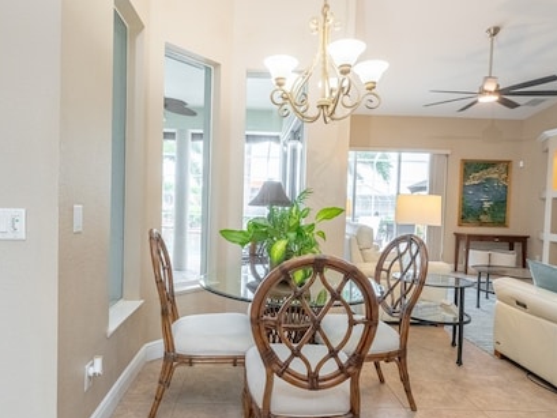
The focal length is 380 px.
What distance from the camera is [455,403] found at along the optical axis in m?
2.46

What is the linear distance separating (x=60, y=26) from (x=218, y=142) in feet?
6.43

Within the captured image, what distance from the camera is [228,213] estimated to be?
3.46 metres

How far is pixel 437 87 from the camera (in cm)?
637

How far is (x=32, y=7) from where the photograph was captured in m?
1.41

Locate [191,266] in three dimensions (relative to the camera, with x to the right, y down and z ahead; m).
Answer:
(-0.79, 0.51, 3.32)

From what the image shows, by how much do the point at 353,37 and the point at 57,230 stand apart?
3015 mm

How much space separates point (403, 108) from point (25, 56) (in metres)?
6.64

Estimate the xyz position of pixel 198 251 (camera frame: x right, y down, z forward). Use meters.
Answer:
(-0.73, 0.38, 3.37)

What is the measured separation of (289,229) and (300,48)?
2046 mm

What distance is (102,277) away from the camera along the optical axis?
195 centimetres

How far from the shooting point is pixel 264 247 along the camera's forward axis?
2337 millimetres

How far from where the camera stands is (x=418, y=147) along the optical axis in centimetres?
746

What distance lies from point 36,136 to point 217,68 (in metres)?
2.21

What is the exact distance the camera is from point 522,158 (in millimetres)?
7681

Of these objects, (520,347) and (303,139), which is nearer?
(520,347)

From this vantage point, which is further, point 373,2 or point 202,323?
point 373,2

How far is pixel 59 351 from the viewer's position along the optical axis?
1463 millimetres

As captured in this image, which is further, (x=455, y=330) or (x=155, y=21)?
(x=455, y=330)

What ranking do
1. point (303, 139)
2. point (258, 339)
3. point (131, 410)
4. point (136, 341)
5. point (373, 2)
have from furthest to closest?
point (373, 2), point (303, 139), point (136, 341), point (131, 410), point (258, 339)

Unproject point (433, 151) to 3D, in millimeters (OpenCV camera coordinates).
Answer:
(2888, -1074, 7471)

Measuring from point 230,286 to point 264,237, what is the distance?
377mm

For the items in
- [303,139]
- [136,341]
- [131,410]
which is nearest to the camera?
[131,410]
